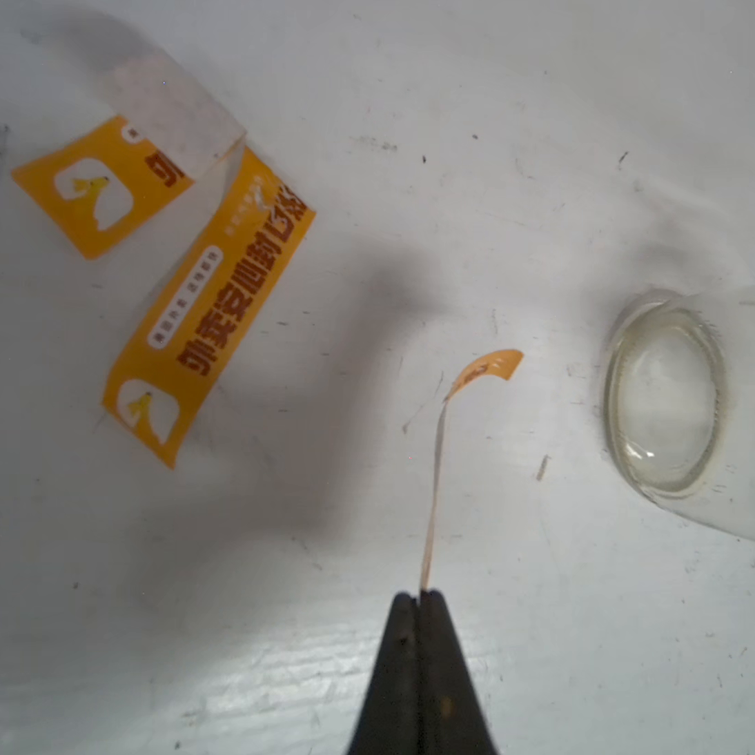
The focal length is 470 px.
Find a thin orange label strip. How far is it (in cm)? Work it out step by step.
Position in the image: (180, 348)
Opposite edges: (133, 433), (278, 178)
Apparent size = √((278 − 133)² + (433 − 178)²) = 293 px
Actual size ≈ 6.5 cm
Distance from the camera = focal length × actual size ÷ apparent size = 470 × 6.5 ÷ 293 = 10.4 cm
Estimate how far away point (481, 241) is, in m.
0.144
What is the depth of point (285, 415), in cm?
11.8
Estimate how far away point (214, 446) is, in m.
0.110
